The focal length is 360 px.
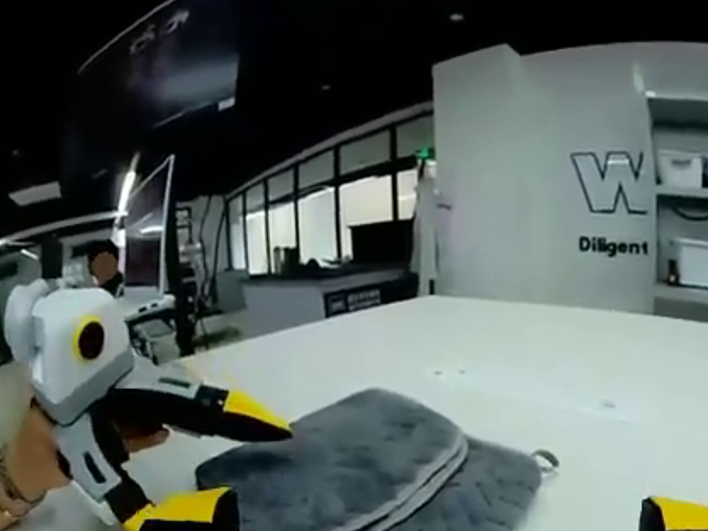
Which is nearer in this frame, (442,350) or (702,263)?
(442,350)

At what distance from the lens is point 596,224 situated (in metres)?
2.10

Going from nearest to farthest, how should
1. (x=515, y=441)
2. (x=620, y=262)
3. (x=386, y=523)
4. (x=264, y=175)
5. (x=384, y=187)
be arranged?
(x=386, y=523), (x=515, y=441), (x=620, y=262), (x=384, y=187), (x=264, y=175)

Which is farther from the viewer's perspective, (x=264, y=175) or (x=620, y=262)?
(x=264, y=175)

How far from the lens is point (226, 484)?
0.632 feet

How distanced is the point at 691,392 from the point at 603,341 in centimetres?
25.1

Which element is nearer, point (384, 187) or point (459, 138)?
point (459, 138)

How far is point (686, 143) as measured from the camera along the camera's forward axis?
152.9 cm

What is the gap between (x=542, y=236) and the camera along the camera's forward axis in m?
2.38

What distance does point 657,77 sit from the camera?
63.98 inches

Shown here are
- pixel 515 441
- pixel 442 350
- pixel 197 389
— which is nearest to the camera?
pixel 197 389

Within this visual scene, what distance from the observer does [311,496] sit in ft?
0.57

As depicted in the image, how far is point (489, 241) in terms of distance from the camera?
2.62m

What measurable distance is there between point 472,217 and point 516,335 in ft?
7.29

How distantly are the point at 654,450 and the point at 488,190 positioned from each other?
2632mm

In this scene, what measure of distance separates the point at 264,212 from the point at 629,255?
5386 millimetres

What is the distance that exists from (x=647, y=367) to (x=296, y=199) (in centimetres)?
530.3

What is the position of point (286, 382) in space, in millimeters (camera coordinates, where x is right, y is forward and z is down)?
(-101, 487, 161)

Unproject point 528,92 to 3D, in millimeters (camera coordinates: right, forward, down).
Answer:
(1244, 2344, -1428)

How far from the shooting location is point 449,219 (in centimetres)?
281.1

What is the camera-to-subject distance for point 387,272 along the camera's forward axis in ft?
8.95

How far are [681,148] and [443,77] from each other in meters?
1.97

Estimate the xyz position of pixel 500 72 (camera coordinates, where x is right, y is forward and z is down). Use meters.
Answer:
(1.051, 2.449, -1.634)
